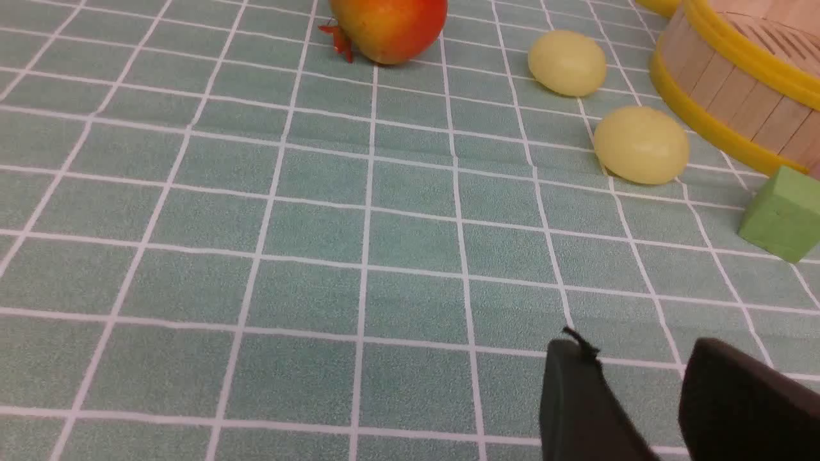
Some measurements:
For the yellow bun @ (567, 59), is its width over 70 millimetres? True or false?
False
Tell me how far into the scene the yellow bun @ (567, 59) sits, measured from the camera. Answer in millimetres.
390 millimetres
